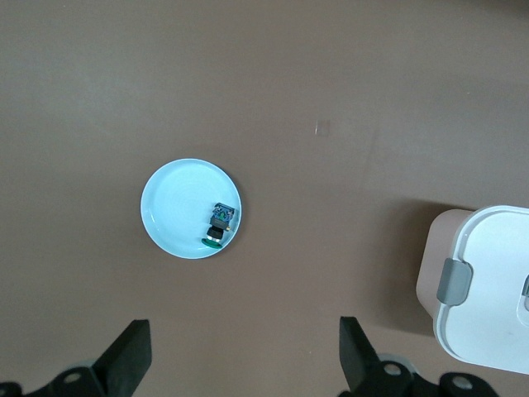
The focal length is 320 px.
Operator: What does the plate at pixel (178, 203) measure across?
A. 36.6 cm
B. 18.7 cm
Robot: B
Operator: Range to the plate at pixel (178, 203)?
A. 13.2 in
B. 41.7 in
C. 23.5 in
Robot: C
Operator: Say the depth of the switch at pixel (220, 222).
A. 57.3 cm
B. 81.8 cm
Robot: A
